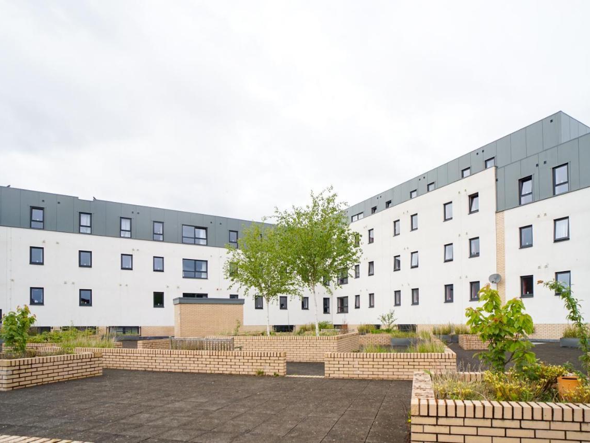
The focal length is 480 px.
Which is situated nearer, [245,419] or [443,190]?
[245,419]

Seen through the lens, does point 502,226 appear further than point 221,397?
Yes

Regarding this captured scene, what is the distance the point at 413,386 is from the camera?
6433 millimetres

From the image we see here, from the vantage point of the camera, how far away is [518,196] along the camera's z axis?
83.7 feet

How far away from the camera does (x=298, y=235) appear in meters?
19.0

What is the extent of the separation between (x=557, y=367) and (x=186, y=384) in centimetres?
713

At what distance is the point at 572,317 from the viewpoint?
658 cm

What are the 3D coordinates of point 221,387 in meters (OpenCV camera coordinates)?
(-1.51, 3.39, 9.79)

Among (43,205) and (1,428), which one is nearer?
(1,428)

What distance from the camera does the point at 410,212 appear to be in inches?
1323

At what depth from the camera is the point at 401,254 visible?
3415cm

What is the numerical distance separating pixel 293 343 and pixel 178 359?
5361 millimetres

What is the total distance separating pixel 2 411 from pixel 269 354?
560cm

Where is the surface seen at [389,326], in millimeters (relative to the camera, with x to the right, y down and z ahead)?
(5938, 6597, 30032)

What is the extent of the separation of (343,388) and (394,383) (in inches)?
50.2

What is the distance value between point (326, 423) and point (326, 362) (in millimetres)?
4523

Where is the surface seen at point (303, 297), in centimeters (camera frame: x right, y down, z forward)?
(77, 663, 4178)

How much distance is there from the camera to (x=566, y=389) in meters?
5.54

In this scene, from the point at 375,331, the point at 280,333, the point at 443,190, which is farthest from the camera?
the point at 443,190

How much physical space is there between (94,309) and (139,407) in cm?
2668

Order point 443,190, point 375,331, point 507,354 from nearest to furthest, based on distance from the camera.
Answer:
point 507,354, point 375,331, point 443,190

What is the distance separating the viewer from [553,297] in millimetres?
23031

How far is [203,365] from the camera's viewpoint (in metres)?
12.1
